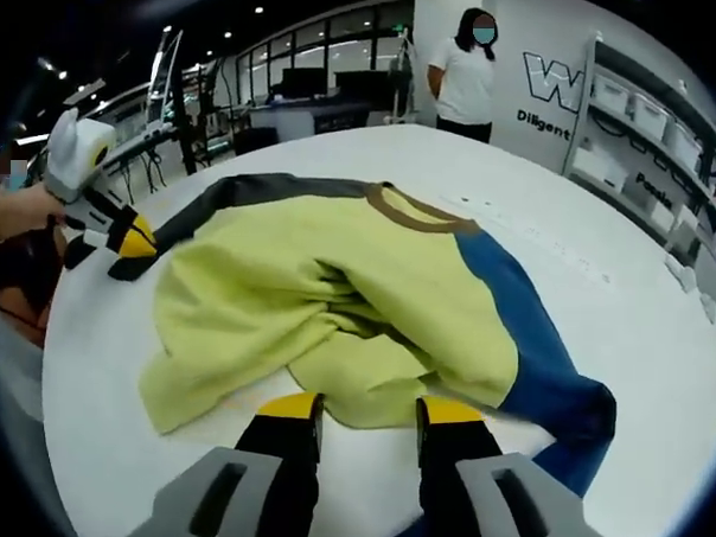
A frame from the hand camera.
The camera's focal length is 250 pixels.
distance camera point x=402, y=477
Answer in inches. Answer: I'd estimate 3.5 in.
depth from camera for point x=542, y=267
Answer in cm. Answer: Close to 21.3 cm.
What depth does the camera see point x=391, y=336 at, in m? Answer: Looks like 0.136 m.
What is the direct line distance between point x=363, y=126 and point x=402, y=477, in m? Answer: Looks like 2.374 m.
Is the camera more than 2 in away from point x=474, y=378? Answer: Yes
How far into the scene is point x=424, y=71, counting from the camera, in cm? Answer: 167.8 cm or so.
